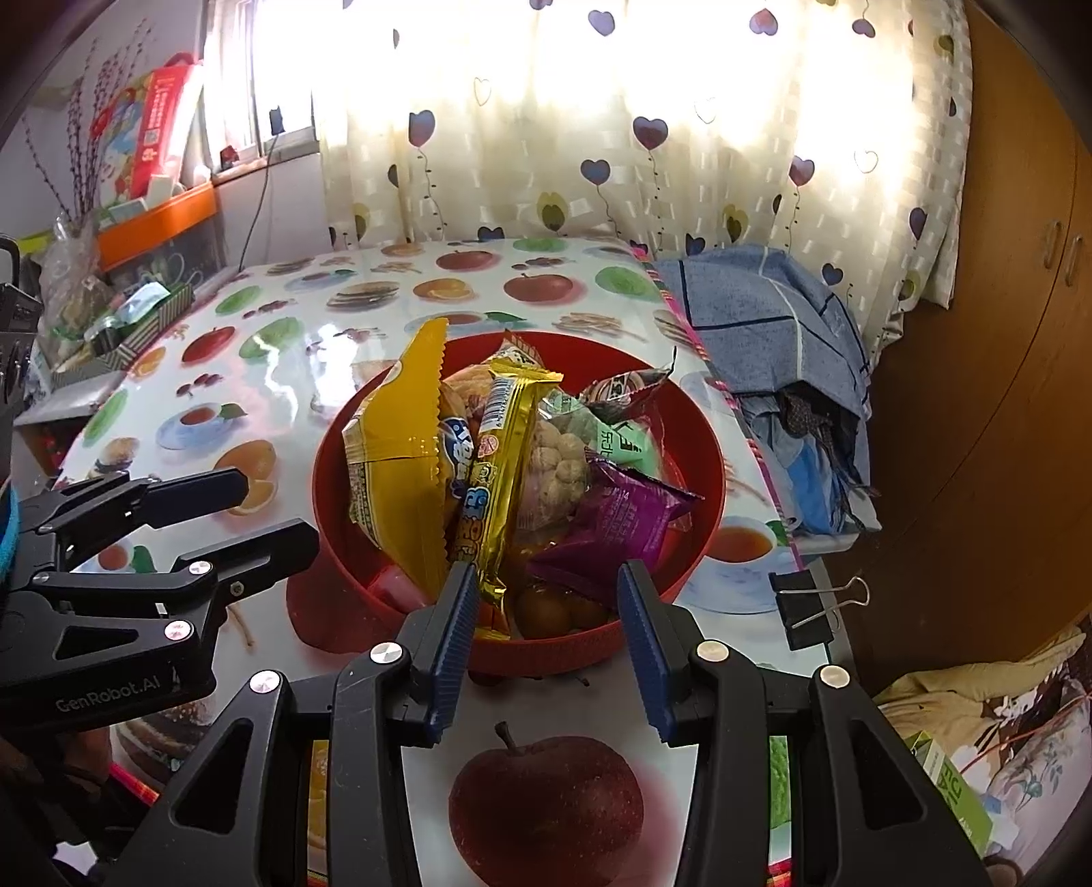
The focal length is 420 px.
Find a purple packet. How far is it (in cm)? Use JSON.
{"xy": [627, 510], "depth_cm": 16.8}
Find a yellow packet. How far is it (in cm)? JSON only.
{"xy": [392, 454], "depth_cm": 14.0}
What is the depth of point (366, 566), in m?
0.194
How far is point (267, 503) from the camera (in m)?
0.243
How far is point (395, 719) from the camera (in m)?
0.061
